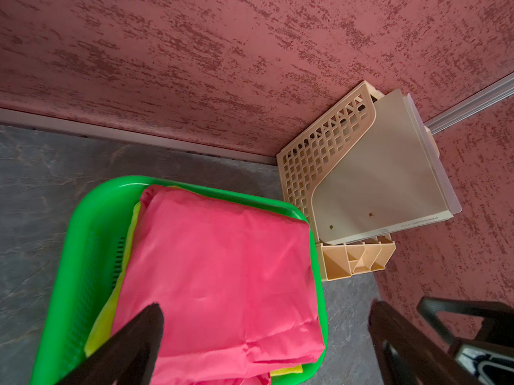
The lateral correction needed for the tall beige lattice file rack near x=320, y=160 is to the right.
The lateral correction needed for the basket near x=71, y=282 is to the left.
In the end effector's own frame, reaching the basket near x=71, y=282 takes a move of 19.6 cm to the left, 8.7 cm down and 9.1 cm forward.
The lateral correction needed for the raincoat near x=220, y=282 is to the left.
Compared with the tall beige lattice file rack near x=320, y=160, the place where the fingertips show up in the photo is lower.
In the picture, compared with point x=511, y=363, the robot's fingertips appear higher.
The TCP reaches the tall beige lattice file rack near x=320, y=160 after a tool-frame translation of 11.8 cm to the right, 7.1 cm down and 39.1 cm forward.
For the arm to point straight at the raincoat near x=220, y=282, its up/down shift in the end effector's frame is 13.0 cm down.
